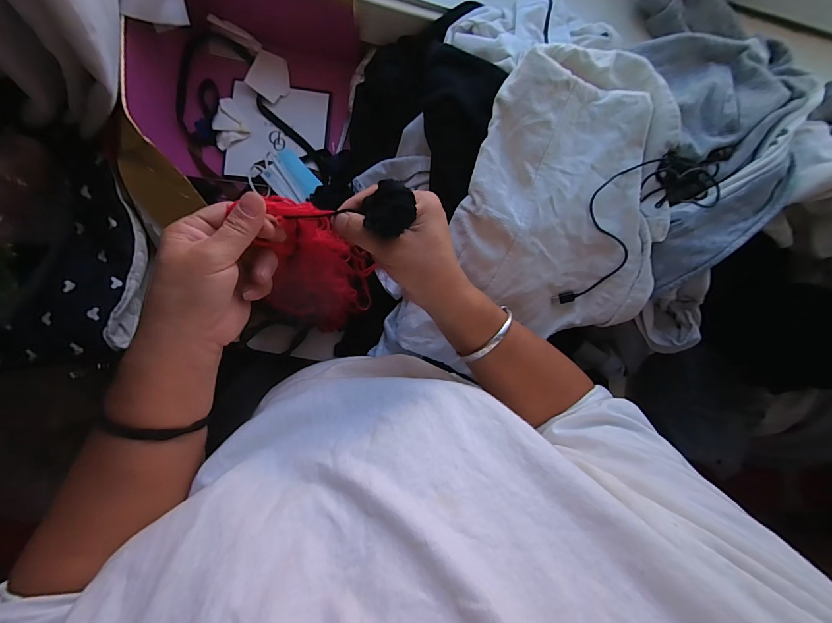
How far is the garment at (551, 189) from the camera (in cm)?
38.8
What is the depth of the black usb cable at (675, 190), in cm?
39.0
